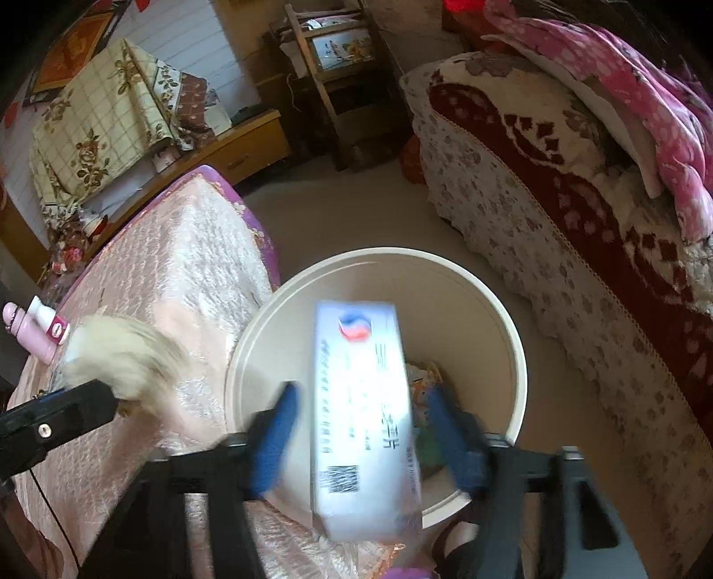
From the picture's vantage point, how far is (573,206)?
0.260m

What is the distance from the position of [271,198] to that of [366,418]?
1352 millimetres

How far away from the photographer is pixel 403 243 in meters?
0.818

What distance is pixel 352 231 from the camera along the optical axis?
918 millimetres

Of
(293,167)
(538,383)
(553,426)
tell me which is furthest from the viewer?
(293,167)

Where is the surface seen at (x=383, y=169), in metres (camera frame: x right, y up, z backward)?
(0.106, 0.647, -1.112)

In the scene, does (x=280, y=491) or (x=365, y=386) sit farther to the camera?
(x=280, y=491)

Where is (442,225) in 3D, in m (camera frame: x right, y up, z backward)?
(0.263, 0.278, -0.810)

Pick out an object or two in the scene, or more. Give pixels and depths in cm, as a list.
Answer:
- bumpy pink bed [178,276]: 24.1 cm
- smooth white box [363,414]: 10.7 cm

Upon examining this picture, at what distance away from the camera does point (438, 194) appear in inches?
28.22

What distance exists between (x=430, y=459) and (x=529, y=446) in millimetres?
263

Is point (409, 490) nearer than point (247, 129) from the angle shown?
Yes

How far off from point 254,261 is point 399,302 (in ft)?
1.089

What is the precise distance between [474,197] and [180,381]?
62.4cm

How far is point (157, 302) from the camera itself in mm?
210

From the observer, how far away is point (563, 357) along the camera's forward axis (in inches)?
18.80

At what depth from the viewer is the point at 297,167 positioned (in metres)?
1.391

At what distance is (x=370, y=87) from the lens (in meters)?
0.960
